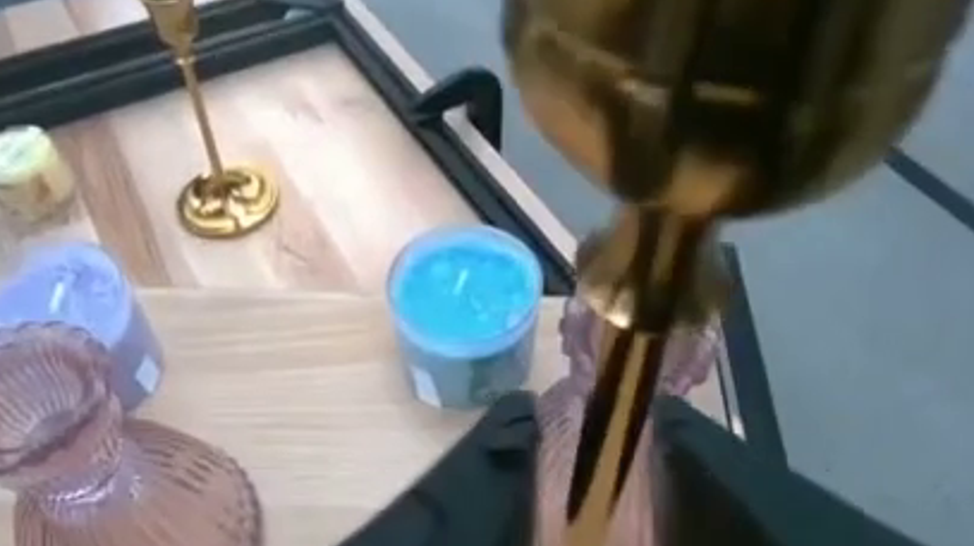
How far to the side of the end effector does the cup at (735, 3) lie? 6 mm to the right or so.
